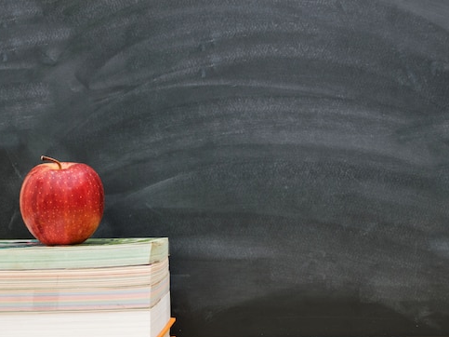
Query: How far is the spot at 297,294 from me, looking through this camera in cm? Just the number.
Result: 91.3
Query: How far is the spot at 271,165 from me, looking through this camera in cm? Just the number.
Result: 91.2
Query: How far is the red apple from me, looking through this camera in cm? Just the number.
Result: 80.4
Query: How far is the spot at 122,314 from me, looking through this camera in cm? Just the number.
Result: 79.2
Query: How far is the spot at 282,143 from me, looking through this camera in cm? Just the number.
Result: 91.2
